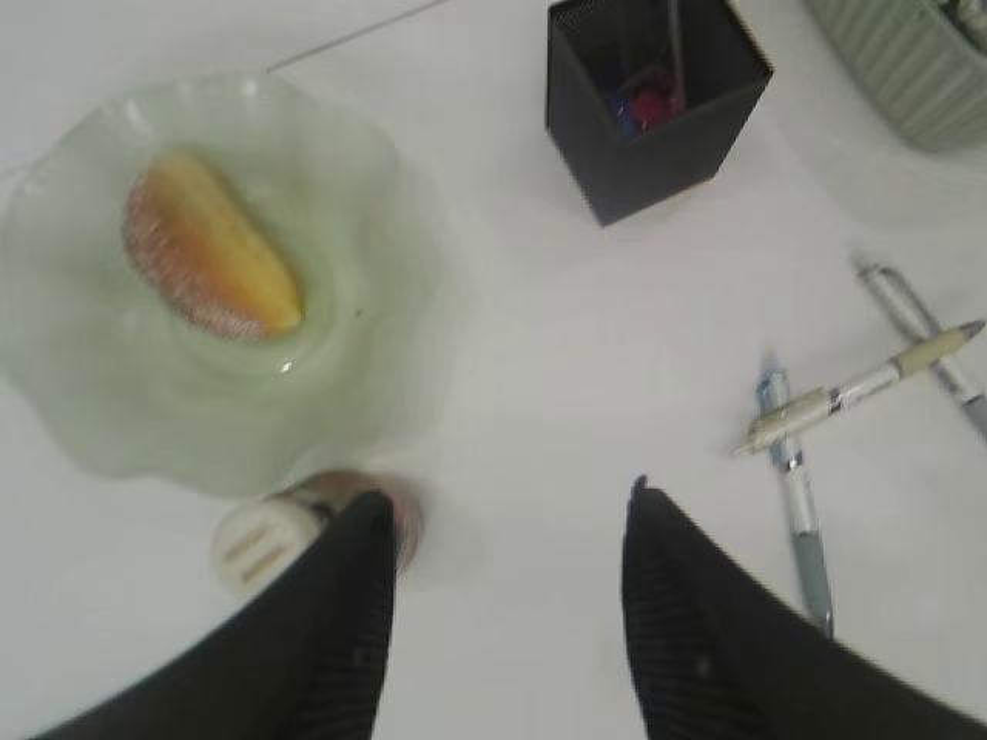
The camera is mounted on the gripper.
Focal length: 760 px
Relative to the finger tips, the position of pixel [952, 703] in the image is lower.
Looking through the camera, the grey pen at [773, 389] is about 390 millimeters away.
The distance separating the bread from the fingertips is 292 millimeters.
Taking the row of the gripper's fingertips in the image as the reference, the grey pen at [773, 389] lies above it.
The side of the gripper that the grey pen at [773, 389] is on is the right.
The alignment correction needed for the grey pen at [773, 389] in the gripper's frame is 139 millimeters right and 88 millimeters down.
